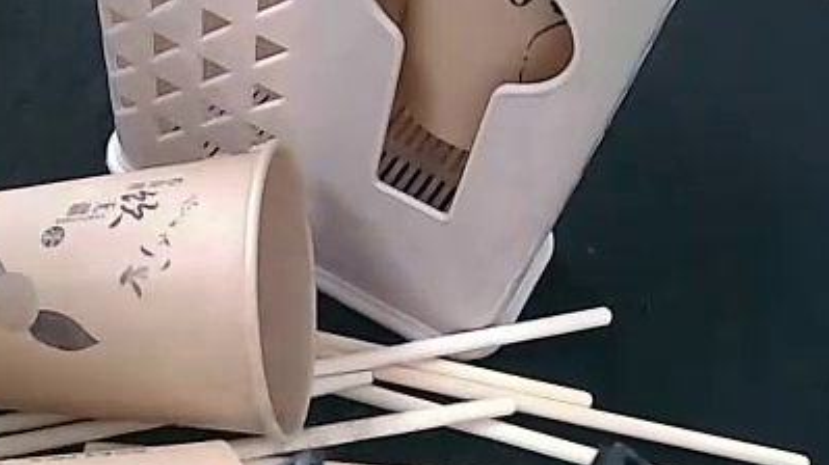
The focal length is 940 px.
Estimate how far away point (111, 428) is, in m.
0.238
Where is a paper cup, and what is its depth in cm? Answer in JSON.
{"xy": [148, 293], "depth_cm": 19.5}
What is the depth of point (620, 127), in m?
0.330
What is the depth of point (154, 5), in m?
0.233
